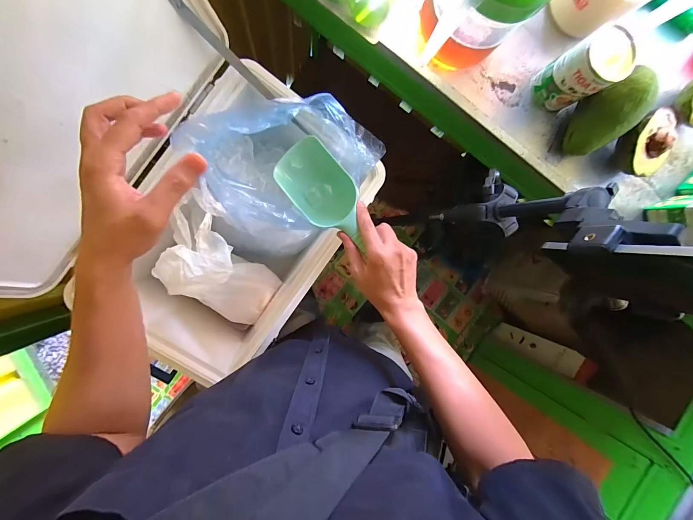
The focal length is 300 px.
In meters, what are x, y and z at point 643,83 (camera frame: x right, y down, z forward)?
(0.416, -0.247, 0.425)

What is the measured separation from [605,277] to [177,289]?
1.152 m

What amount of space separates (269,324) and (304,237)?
187mm

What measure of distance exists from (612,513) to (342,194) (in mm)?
928

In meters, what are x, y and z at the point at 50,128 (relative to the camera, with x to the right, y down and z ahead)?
(-0.348, -0.155, 0.357)

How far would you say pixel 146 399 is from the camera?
359 millimetres

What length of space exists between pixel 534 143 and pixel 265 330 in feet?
1.833

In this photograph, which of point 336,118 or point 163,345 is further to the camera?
point 163,345

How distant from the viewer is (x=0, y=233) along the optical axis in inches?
14.82

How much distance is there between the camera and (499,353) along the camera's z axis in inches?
51.06

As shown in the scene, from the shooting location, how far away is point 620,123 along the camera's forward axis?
44.5cm

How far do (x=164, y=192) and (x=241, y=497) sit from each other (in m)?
0.236

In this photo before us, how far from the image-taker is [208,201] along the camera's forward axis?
50.6 cm

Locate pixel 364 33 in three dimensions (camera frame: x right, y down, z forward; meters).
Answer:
(0.026, -0.330, 0.442)

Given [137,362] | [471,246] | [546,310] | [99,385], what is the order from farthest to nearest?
[471,246], [546,310], [137,362], [99,385]

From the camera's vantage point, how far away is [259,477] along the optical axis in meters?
0.215

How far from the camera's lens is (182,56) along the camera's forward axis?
0.428 meters

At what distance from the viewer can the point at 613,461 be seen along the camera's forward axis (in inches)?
29.71

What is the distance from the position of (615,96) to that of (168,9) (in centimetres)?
61.6

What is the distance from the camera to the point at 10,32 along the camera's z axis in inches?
11.61

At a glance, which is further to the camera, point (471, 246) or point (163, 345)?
point (471, 246)

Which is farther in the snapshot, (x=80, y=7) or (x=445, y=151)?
(x=445, y=151)

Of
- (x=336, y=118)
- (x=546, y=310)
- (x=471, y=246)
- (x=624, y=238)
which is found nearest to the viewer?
(x=624, y=238)
